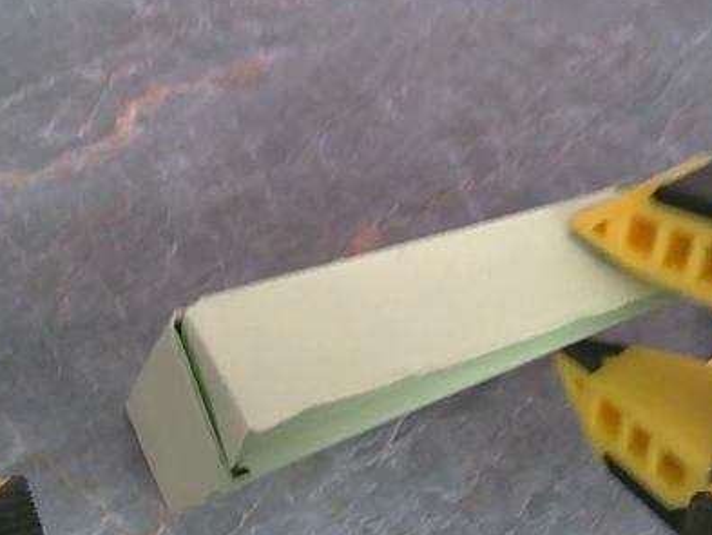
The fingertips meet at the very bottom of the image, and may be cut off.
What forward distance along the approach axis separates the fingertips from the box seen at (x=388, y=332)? about 7.4 centimetres
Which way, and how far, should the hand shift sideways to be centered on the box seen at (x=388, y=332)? right: 0.6 centimetres
